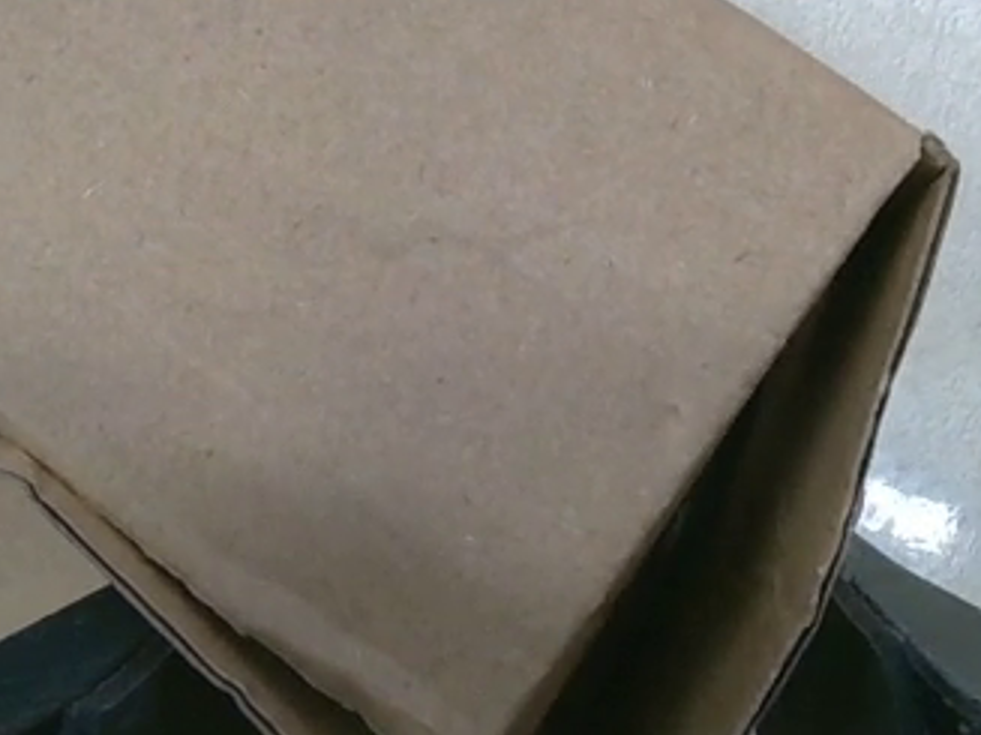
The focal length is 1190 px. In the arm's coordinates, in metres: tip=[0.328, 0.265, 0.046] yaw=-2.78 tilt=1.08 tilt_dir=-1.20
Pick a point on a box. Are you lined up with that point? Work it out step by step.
Box: pixel (421, 280)
Where the gripper would land if lowered straight down: (522, 499)
Gap right in the picture ≈ -0.004 m
Gap up in the picture ≈ 0.009 m
Picture right, in the arm's axes = (cos(yaw), sin(yaw)) = (cos(-2.78), sin(-2.78)) = (-0.935, -0.354)
Picture up, in the arm's axes = (-sin(yaw), cos(yaw)) = (0.354, -0.935)
Move = gap right * picture right + gap up * picture up = -0.004 * (-0.935, -0.354) + 0.009 * (0.354, -0.935) = (0.007, -0.007) m
New position = tip + move = (0.328, 0.265) + (0.007, -0.007) = (0.335, 0.258) m
Length of the move = sqrt(0.007^2 + (-0.007)^2) = 0.010 m
Lined up (within 0.02 m)? 0.010 < 0.02, so yes
